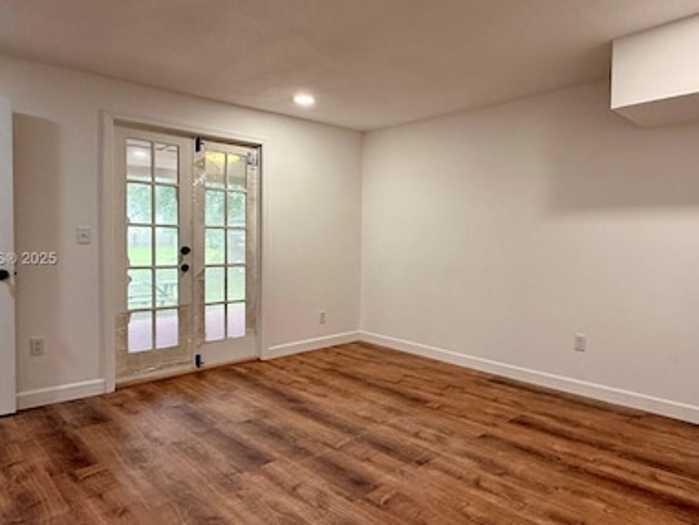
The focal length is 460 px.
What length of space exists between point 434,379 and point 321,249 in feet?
6.11

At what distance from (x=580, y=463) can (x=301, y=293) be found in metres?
3.10

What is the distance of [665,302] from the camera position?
289cm

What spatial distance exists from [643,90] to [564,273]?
1.49 m

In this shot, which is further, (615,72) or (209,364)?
(209,364)

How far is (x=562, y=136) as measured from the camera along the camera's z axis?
342cm

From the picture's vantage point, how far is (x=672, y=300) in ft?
9.38

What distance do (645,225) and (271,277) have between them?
323 cm

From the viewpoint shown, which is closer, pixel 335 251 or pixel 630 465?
pixel 630 465

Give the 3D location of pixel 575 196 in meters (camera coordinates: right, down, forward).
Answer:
(1.74, -0.50, 3.36)

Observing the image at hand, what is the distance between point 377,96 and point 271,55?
1051mm

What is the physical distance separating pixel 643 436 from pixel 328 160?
3738 millimetres

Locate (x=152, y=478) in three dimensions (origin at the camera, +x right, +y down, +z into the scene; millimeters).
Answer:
(-936, 1057, 2430)

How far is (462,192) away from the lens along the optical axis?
4.21 metres

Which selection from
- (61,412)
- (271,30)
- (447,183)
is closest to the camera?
(271,30)

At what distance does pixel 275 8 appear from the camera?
245 cm

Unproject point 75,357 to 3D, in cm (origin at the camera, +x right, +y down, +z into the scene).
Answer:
(-194, 69, 366)

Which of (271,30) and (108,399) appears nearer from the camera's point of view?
(271,30)

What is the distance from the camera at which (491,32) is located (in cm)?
253

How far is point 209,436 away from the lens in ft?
9.50

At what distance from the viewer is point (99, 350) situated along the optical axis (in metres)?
3.74

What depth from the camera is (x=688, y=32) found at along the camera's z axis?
7.20ft

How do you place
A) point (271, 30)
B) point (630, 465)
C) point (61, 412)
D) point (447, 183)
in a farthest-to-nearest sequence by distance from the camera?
1. point (447, 183)
2. point (61, 412)
3. point (271, 30)
4. point (630, 465)
